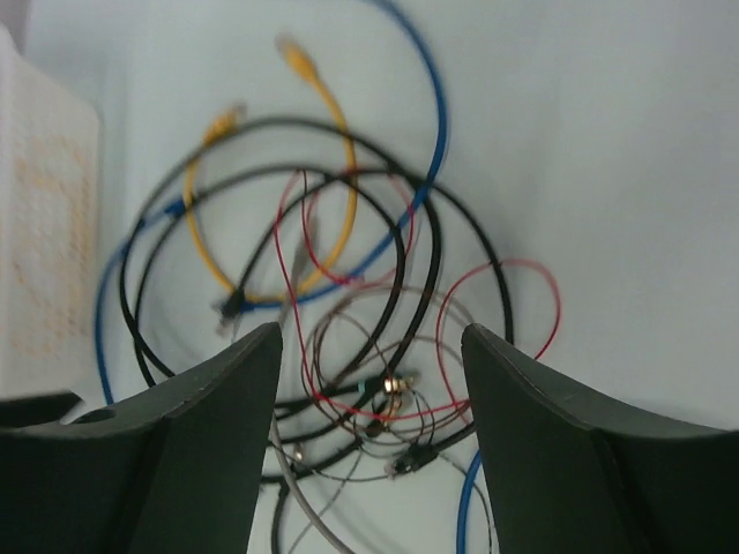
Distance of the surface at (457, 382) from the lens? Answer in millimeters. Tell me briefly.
The surface at (457, 382) sits 310 mm from the camera.
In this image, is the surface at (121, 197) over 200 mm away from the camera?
yes
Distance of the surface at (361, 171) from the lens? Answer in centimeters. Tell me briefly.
The surface at (361, 171) appears at a camera distance of 32.2 cm.
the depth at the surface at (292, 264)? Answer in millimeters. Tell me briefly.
The distance from the camera to the surface at (292, 264) is 364 mm.
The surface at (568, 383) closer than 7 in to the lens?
yes
